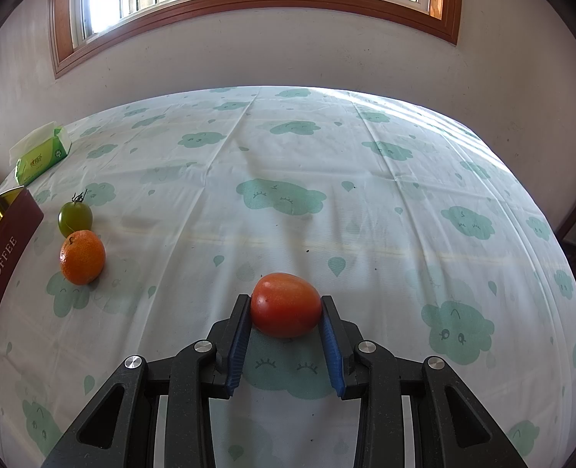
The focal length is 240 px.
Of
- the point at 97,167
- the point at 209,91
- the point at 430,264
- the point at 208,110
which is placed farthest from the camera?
the point at 209,91

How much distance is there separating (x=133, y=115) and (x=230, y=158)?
34.4 cm

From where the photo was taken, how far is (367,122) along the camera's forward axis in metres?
0.314

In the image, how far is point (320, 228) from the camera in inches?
6.63

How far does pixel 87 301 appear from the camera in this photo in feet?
0.387

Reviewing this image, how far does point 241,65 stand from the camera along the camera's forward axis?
1.864 ft

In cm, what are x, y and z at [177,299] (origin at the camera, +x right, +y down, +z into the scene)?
(-6.6, 3.9, 12.7)

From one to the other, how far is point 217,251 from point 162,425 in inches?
4.51

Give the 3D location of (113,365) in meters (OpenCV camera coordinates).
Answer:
(-0.101, 0.076, 0.093)

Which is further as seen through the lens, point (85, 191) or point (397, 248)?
point (85, 191)

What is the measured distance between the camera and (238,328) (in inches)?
3.50

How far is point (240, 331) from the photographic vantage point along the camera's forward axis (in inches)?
3.44

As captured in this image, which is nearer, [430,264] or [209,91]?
[430,264]

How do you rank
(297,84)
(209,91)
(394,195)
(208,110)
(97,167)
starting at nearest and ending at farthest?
(394,195)
(97,167)
(208,110)
(209,91)
(297,84)

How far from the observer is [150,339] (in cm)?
10.8

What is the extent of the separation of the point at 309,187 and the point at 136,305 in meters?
0.161

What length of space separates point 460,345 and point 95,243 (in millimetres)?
252

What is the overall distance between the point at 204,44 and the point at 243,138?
0.566 meters

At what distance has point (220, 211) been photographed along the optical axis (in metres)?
0.178

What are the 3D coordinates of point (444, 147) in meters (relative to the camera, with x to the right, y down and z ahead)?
(0.242, -0.135, 0.292)

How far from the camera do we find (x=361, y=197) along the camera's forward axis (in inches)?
7.64

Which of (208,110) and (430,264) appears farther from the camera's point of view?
(208,110)

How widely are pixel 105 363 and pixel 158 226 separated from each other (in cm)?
11.1
